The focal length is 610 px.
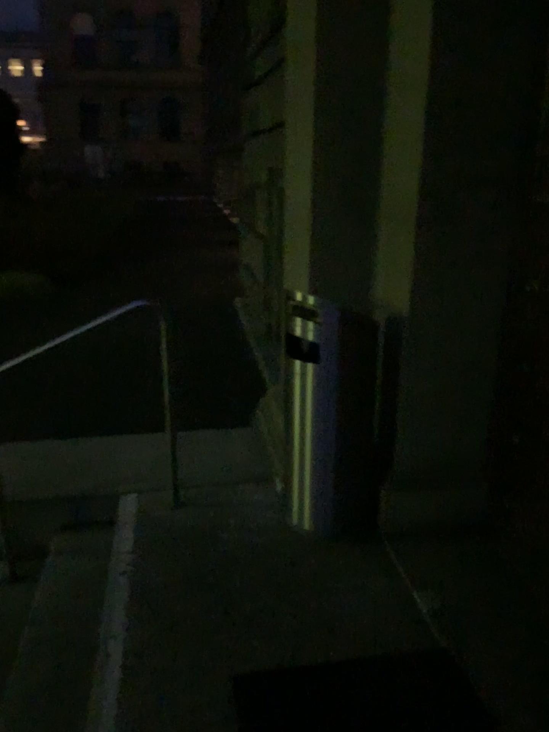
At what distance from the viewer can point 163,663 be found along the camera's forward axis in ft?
6.35

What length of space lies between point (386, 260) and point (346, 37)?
909 millimetres

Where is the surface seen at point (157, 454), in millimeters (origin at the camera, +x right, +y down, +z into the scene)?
(-620, 517, 3281)

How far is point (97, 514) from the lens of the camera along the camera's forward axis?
9.60 ft

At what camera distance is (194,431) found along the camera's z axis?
3566 mm

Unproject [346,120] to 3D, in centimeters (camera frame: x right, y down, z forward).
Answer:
(30, -100, 257)

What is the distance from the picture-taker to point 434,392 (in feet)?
8.21

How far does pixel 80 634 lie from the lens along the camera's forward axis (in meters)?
2.26

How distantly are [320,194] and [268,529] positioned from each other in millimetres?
1452

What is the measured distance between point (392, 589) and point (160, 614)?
0.84m

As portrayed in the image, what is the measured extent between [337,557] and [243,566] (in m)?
0.38

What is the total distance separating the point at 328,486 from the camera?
250cm

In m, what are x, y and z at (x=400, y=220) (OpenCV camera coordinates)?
(0.49, -0.53, 2.36)

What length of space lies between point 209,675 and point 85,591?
0.81 metres

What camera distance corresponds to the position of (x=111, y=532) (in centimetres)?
282

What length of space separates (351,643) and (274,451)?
4.10 feet

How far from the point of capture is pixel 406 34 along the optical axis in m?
2.17

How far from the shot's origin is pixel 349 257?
2.75 m
